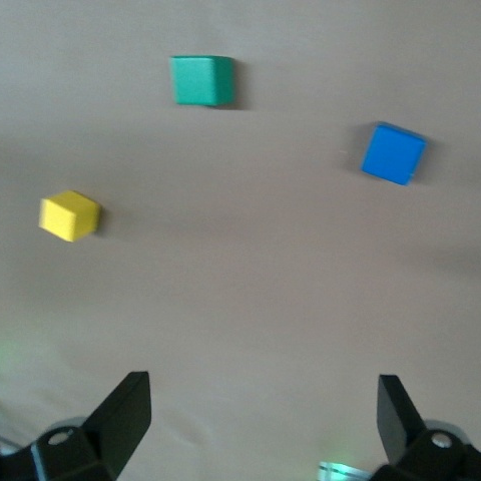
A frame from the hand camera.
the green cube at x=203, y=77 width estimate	0.066 m
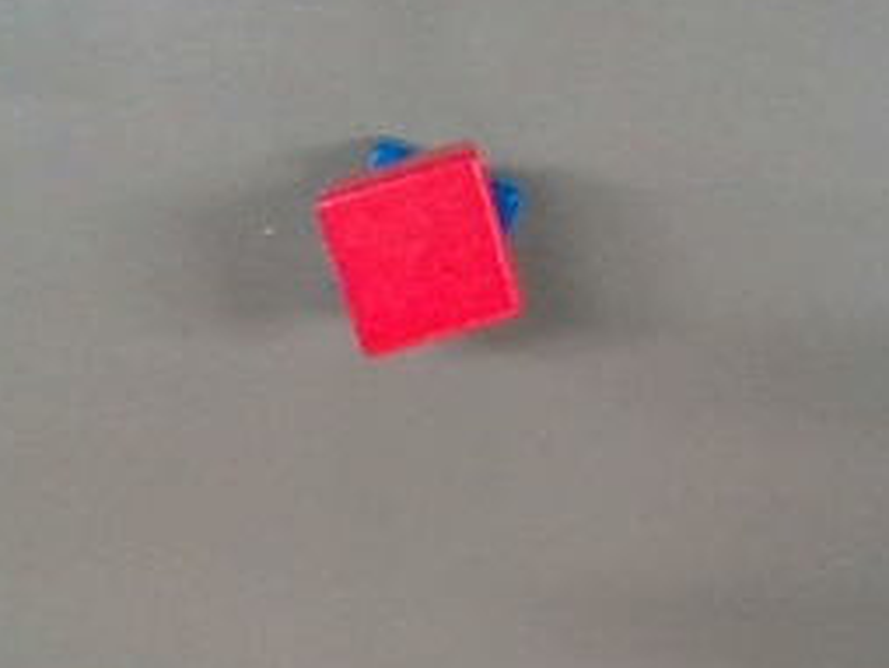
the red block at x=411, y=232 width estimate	0.049 m
